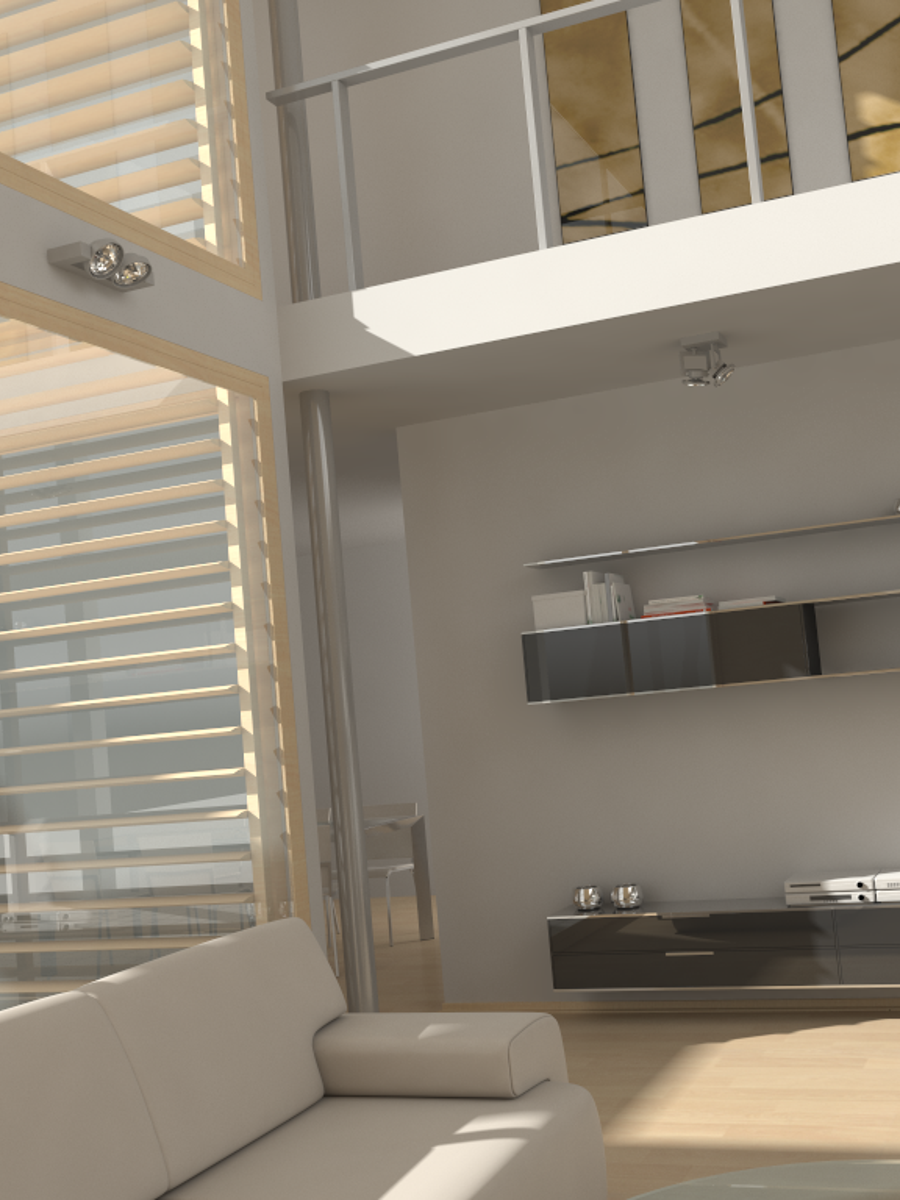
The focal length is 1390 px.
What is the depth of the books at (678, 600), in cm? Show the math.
Edges: (646, 602), (707, 600)
Physical span ~ 25.5 cm
Apparent span = sqrt((707 - 646)**2 + (602 - 600)**2) = 61 px
Distance from the camera = focal length * physical span / apparent span = 1390 * 25.5 / 61 = 581.1 cm
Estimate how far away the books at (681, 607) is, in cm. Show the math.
Edges: (643, 609), (712, 607)
Physical span ~ 28.7 cm
Apparent span = sqrt((712 - 643)**2 + (609 - 607)**2) = 69 px
Distance from the camera = focal length * physical span / apparent span = 1390 * 28.7 / 69 = 578.2 cm
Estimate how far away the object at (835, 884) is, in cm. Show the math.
Edges: (784, 886), (875, 886)
Physical span ~ 36.5 cm
Apparent span = 875 - 784 = 91 px
Distance from the camera = focal length * physical span / apparent span = 1390 * 36.5 / 91 = 557.5 cm
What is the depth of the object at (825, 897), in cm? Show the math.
Edges: (785, 897), (875, 894)
Physical span ~ 36.2 cm
Apparent span = sqrt((875 - 785)**2 + (897 - 894)**2) = 90 px
Distance from the camera = focal length * physical span / apparent span = 1390 * 36.2 / 90 = 559.1 cm
